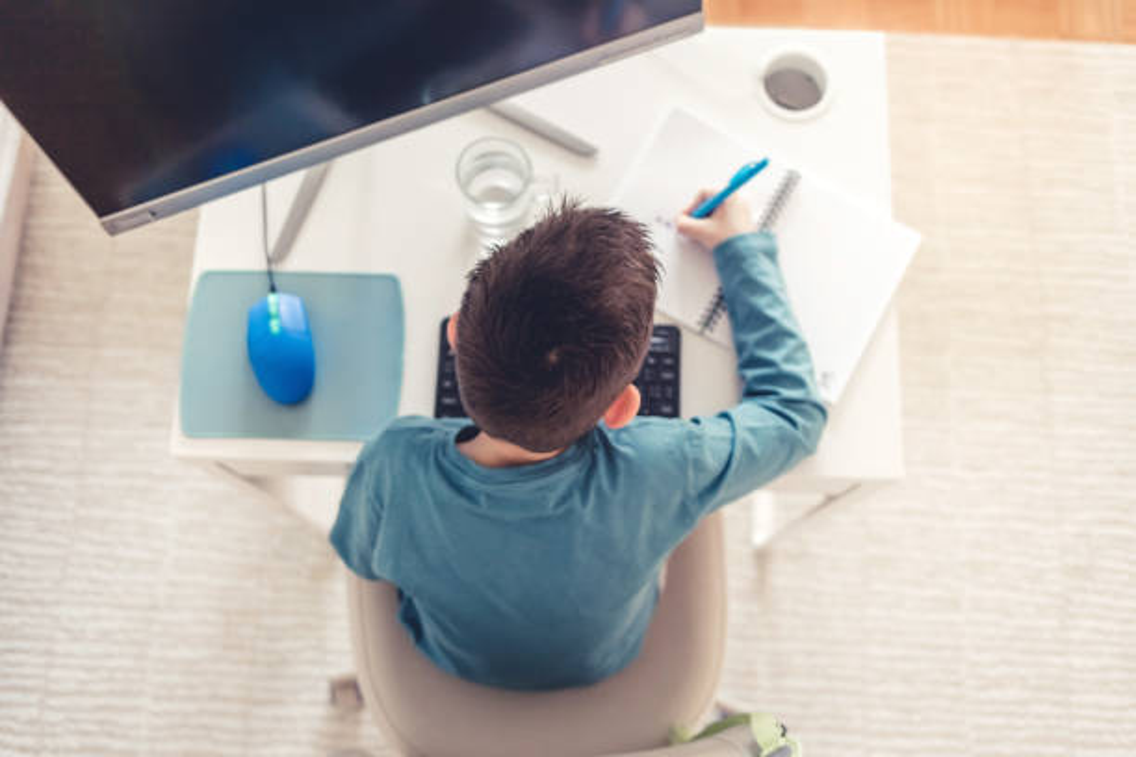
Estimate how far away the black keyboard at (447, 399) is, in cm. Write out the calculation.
Edge pixels: (437, 368), (680, 373)
True size ≈ 25.7 cm
Apparent size = √((680 − 437)² + (373 − 368)²) = 243 px
Focal length ≈ 840 px
Distance from the camera = focal length × true size ÷ apparent size = 840 × 25.7 ÷ 243 = 88.8 cm
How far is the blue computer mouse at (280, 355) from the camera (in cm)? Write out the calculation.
Edge pixels: (273, 291), (287, 406)
True size ≈ 11.7 cm
Apparent size = √((287 − 273)² + (406 − 291)²) = 116 px
Distance from the camera = focal length × true size ÷ apparent size = 840 × 11.7 ÷ 116 = 84.7 cm
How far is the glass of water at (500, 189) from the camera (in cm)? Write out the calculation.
Edge pixels: (475, 241), (557, 180)
True size ≈ 11.1 cm
Apparent size = √((557 − 475)² + (241 − 180)²) = 102 px
Distance from the camera = focal length × true size ÷ apparent size = 840 × 11.1 ÷ 102 = 91.4 cm
